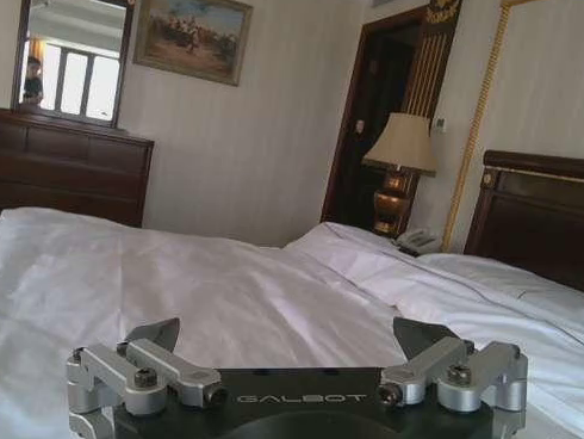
the tall dark wooden headboard near 564,220 depth estimate = 6.9 feet.
depth of the spot at pixel 180,243 = 5.0 feet.
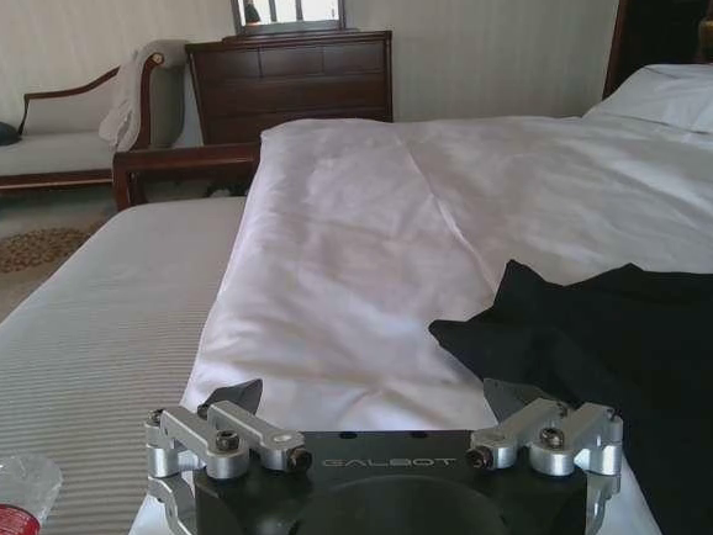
the spot at pixel 667,268 depth estimate = 1.8 feet.
depth of the spot at pixel 249,206 = 3.4 feet.
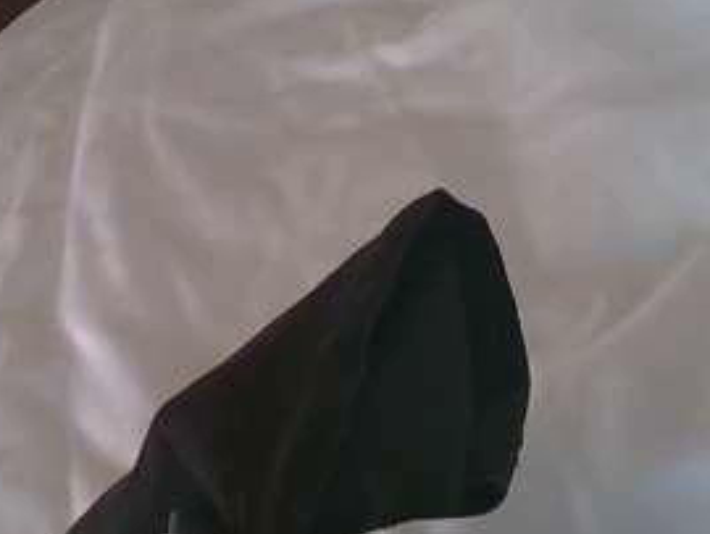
the spot at pixel 203,11 depth estimate = 2.8 feet.
depth of the spot at pixel 603,477 = 1.1 feet.
